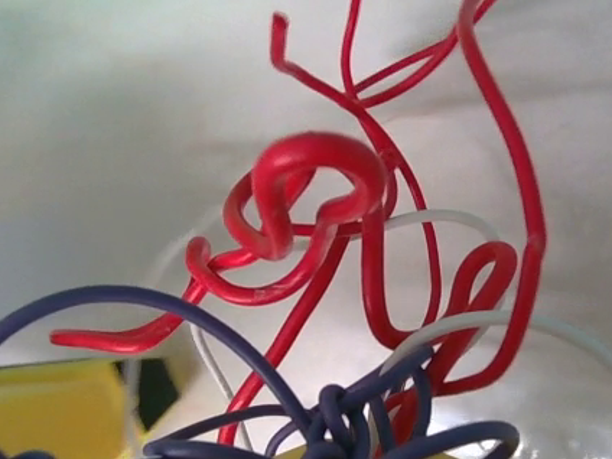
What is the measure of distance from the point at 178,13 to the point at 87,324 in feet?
0.386

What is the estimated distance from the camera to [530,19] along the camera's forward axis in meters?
0.112

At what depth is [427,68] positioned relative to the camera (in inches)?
4.96

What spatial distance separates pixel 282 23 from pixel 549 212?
0.268 ft

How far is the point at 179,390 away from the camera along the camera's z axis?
190 millimetres

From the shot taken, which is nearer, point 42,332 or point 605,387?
point 605,387

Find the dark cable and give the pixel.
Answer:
[328,456]

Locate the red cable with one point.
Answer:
(316, 163)

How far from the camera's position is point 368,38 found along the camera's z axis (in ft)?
0.442

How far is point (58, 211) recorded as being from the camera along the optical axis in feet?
0.730

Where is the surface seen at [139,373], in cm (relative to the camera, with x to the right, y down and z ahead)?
(-5.1, 4.4, 17.7)

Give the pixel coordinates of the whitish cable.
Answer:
[436, 218]

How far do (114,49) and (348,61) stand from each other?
90 millimetres

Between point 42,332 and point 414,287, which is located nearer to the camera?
point 414,287

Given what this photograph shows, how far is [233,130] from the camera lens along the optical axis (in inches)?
6.46

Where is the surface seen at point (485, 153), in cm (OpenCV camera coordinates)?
(3.9, -1.6, 12.0)

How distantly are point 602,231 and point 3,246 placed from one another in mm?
236

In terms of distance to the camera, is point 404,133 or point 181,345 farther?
point 181,345

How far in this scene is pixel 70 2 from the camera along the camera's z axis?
0.203 metres

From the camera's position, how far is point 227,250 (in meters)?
0.170
